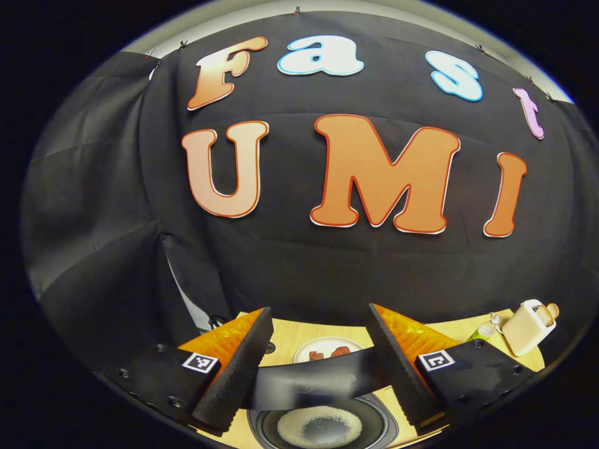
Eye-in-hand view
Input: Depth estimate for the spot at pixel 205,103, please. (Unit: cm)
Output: roughly 47.9 centimetres
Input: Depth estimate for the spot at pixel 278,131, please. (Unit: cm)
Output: roughly 46.5 centimetres
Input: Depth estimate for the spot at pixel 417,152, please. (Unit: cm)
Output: roughly 40.0 centimetres
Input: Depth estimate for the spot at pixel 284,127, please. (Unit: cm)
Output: roughly 45.7 centimetres
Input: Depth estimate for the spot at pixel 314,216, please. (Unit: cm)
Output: roughly 52.5 centimetres
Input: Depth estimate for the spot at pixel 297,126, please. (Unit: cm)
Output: roughly 44.9 centimetres
